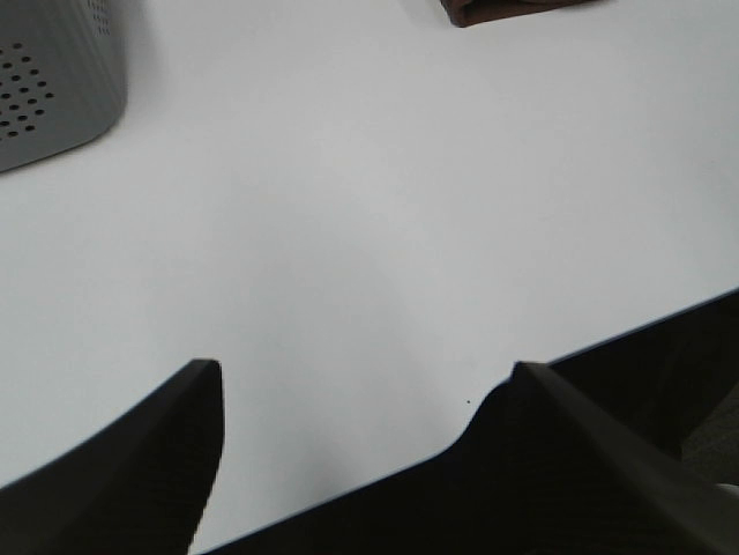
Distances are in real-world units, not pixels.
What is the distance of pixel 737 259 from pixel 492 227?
16.6cm

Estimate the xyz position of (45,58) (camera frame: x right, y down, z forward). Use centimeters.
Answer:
(-18.1, -10.9, 32.4)

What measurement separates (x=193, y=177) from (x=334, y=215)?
0.101m

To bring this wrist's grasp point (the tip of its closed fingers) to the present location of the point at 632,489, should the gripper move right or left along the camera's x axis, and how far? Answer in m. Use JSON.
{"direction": "right", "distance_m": 0.034}

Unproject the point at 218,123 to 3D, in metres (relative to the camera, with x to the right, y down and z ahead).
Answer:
(-0.108, -0.094, 0.417)

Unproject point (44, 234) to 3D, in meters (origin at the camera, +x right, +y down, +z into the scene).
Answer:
(-0.207, -0.012, 0.369)

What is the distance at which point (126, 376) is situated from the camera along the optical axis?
33.1 cm

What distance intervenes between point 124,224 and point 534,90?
31.8 centimetres

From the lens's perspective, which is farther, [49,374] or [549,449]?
[49,374]

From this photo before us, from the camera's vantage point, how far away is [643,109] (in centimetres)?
44.6

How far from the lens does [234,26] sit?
18.16 inches

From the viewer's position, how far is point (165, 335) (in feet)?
1.126

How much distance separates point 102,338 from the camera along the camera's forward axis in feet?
1.117

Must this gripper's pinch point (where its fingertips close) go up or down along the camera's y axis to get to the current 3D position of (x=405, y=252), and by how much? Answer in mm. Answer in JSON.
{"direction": "up", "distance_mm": 31}

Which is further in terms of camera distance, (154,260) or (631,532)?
(154,260)

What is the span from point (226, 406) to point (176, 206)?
0.460ft

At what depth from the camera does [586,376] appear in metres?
0.355

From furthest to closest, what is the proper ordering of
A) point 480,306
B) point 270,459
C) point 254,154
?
point 254,154, point 480,306, point 270,459

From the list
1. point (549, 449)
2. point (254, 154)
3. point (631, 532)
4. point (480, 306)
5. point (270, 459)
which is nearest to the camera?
point (631, 532)

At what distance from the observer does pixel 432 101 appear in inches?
17.23

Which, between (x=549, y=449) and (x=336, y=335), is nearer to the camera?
(x=549, y=449)

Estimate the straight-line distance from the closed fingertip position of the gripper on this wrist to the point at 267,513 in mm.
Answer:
217

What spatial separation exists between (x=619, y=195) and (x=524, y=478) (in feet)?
1.126

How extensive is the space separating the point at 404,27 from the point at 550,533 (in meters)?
0.439

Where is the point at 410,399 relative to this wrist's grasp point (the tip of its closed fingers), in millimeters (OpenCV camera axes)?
(25, 54, 213)

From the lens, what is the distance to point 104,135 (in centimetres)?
40.5

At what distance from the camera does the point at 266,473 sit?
31.1 cm
